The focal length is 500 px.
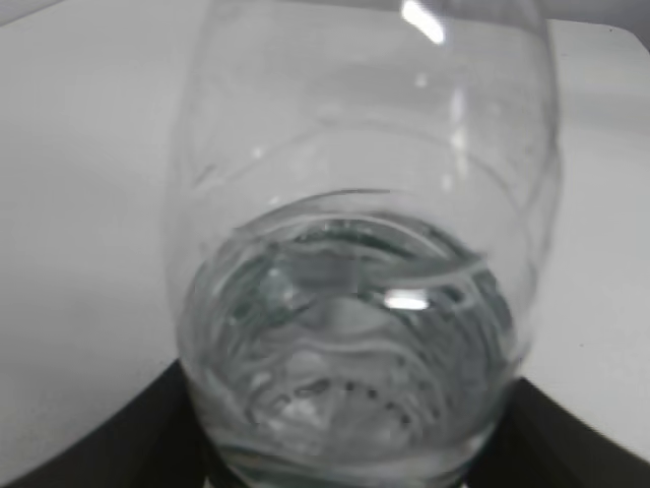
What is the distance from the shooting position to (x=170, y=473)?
85 mm

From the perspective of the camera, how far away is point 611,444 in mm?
76

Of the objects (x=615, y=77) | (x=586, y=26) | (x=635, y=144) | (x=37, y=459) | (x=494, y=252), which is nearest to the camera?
(x=37, y=459)

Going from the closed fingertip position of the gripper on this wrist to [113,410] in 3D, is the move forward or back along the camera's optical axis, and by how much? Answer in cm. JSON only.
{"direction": "forward", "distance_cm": 5.6}

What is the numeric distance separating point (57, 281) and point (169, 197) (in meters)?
0.07

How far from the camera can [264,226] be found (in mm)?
250

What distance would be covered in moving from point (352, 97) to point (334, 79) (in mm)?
30

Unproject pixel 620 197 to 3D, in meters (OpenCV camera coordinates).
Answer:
(0.166, -0.017, 0.284)

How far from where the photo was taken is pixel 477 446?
0.331 feet

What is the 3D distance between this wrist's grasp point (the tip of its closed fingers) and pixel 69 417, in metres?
0.11

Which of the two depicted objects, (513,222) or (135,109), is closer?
(513,222)

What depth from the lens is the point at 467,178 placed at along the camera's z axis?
0.982 feet

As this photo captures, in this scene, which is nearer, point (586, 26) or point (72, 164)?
point (72, 164)

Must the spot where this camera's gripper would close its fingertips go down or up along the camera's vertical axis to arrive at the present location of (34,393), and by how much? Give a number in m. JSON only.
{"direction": "down", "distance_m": 0.024}

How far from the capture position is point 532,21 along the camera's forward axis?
0.51 meters

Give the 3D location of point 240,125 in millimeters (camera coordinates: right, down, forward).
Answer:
(-57, -69, 338)

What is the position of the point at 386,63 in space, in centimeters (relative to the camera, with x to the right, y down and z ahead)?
(5.2, -13.9, 42.6)

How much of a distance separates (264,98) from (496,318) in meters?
0.24

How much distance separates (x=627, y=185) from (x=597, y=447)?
26.5 cm

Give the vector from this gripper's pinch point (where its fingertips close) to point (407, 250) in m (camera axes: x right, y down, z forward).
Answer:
(0.037, -0.024, 0.120)

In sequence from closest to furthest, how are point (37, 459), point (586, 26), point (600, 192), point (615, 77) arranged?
point (37, 459) → point (600, 192) → point (615, 77) → point (586, 26)

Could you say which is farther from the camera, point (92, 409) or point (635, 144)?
point (635, 144)

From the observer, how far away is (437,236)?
0.25 metres

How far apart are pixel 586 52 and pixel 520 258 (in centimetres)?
31.0

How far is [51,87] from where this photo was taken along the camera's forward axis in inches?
14.49

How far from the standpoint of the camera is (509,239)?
0.26m

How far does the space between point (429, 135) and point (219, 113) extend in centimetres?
14.6
